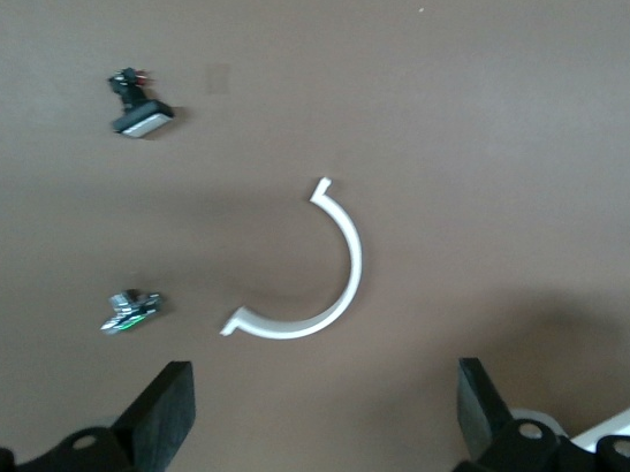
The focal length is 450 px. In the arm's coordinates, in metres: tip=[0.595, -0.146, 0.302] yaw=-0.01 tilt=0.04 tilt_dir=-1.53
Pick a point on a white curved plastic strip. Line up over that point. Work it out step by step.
White curved plastic strip: at (355, 272)
Where the gripper would land: (345, 224)
Gap right in the picture ≈ 0.009 m
Gap up in the picture ≈ -0.051 m
Picture right, in the arm's axes = (cos(yaw), sin(yaw)) = (cos(-0.01), sin(-0.01)) = (1.000, -0.010)
Picture up, in the arm's axes = (-sin(yaw), cos(yaw)) = (0.010, 1.000)
Move = gap right * picture right + gap up * picture up = 0.009 * (1.000, -0.010) + (-0.051) * (0.010, 1.000) = (0.008, -0.051) m
Target = tip + move = (0.595, -0.146) + (0.008, -0.051) = (0.603, -0.197) m
Distance to move = sqrt(0.008^2 + (-0.051)^2) = 0.052 m
Lined up before moving (within 0.02 m)? 0.052 >= 0.02, so no
